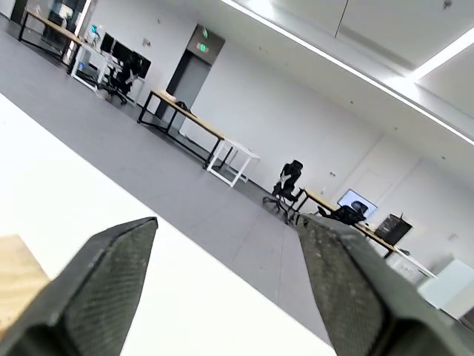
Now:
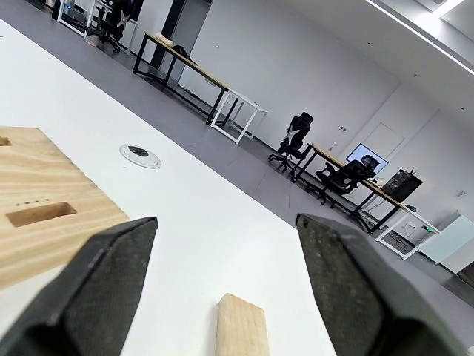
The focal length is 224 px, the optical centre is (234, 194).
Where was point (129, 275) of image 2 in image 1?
on the gripper
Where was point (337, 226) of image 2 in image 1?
on the gripper
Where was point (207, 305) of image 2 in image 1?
out of view
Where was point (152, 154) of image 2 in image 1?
hidden
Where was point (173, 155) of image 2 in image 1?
hidden
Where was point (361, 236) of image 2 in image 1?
on the gripper
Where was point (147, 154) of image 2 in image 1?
hidden
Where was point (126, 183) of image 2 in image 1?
hidden
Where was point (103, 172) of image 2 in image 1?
hidden
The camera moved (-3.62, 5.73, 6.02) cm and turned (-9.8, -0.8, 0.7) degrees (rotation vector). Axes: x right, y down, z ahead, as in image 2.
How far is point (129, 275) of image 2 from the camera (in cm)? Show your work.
Match in image 1: it moves with the camera, so can't triangulate
Depth ≈ 7.8 cm
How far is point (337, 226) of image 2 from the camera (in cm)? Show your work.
Match in image 1: it moves with the camera, so can't triangulate
Depth ≈ 7.5 cm
